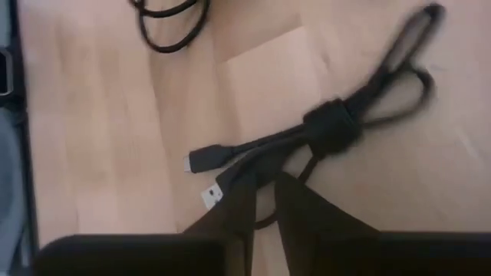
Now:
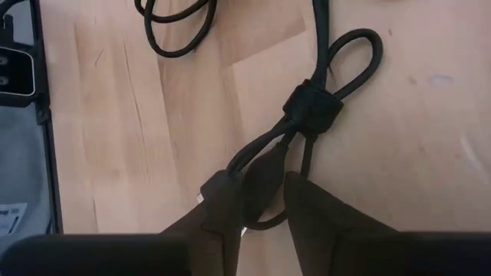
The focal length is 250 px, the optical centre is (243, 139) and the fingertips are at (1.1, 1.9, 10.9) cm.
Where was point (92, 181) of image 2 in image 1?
[75, 186]
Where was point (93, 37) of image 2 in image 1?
[77, 36]
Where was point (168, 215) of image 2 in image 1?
[159, 218]
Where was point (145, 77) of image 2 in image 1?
[134, 75]
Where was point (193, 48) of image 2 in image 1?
[186, 44]
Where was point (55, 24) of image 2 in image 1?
[34, 22]
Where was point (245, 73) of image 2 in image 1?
[241, 69]
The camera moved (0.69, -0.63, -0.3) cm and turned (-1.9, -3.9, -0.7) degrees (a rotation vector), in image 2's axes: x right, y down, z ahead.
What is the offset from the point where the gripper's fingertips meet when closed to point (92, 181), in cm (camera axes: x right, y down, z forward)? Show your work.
Same point in image 1: (75, 186)
Lens distortion: small
With the camera's turn undone = (75, 186) rotated by (1.9, 3.9, 0.7) degrees = (99, 174)
Shift in x = 99 - 92 = 7 px, too small to triangulate
Depth by eye ~ 19.6 cm
Right of the camera ~ -12.0 cm
Down from the camera ~ 3.3 cm
From the fingertips = (right, down, depth) - fingertips = (-12.0, 3.3, 19.6) - (1.1, 1.9, 10.9) = (-13.1, 1.4, 8.7) cm
Would closing now pinch that exact spot? no
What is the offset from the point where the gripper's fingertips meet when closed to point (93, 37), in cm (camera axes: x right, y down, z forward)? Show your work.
Same point in image 1: (77, 36)
Lens distortion: small
With the camera's turn undone = (77, 36) rotated by (1.9, 3.9, 0.7) degrees = (100, 29)
Shift in y = 29 - 37 = -8 px, too small to triangulate
Depth by eye ~ 19.9 cm
Right of the camera ~ -12.1 cm
Down from the camera ~ -8.3 cm
From the fingertips = (right, down, depth) - fingertips = (-12.1, -8.3, 19.9) - (1.1, 1.9, 10.9) = (-13.2, -10.2, 9.0) cm
Would closing now pinch that exact spot? no
